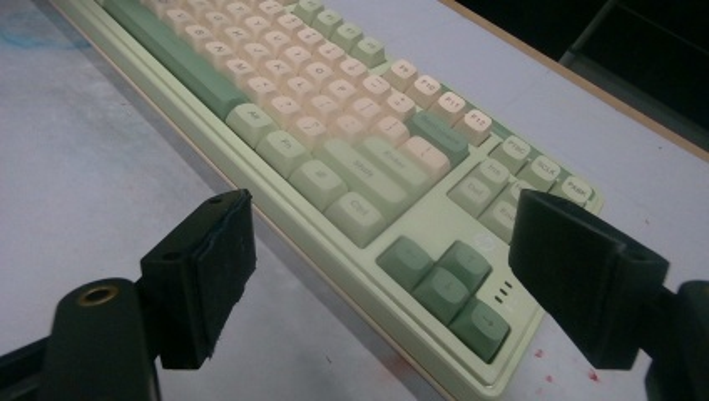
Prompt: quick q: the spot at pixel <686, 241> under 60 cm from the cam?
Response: Yes

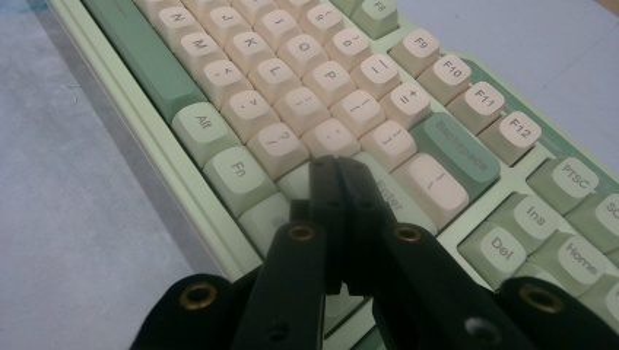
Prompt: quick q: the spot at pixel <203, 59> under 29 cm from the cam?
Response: Yes

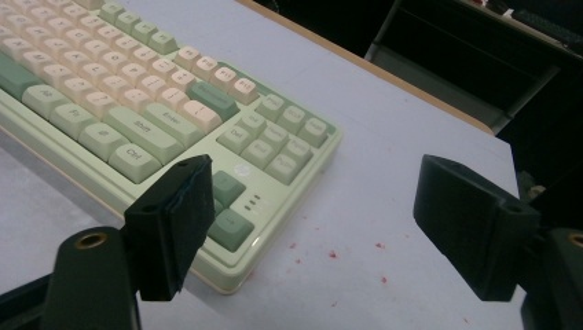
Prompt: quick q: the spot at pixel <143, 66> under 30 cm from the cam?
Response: Yes

